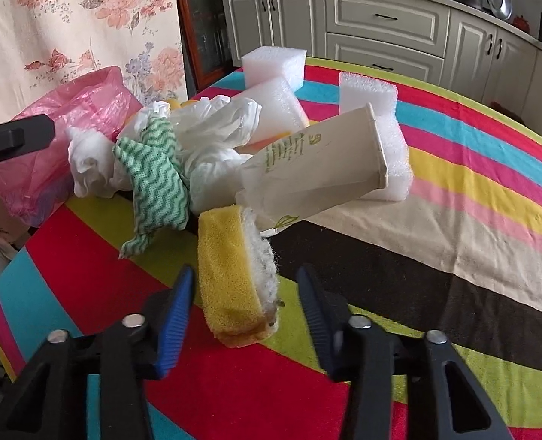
Distance of the spot at (257, 61) from the lens in cm? Roughly is fine. Say it as you would aloud.

Twenty-nine centimetres

What's the depth of the spot at (243, 396) in this frame in cm? Roughly is fine. Say it as you would aloud.

Twelve centimetres

What depth would a depth sensor at the camera report for the spot at (323, 253) in cm? Roughly is fine. Say it as you would aloud.

Seventeen centimetres

I need the actual distance from the spot at (396, 176) to the spot at (125, 61), not the on-screen one. Give it in cm. Roughly is fine. Say it as you would aloud.

Fifty-eight centimetres

As seen in the photo, which lies farther from the camera: the spot at (125, 61) or the spot at (167, 323)?

The spot at (125, 61)

Depth reading at the spot at (396, 176) in cm? Roughly is fine. Say it as you would aloud.

Seventeen centimetres

Work out how far the spot at (34, 291) is from the camera's viewpoint. Give it in cm. Roughly is fine. Say it as you would aloud.

Fifteen centimetres

